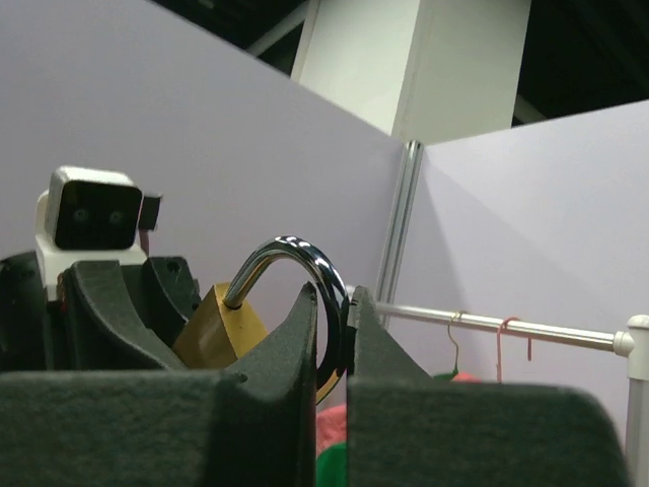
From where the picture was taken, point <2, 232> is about 61.9 cm away.
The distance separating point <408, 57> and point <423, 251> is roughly 106.1 cm.
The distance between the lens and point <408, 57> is 173.6 cm.
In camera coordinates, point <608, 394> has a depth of 59.5 cm.
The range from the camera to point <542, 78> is 360.8 cm.
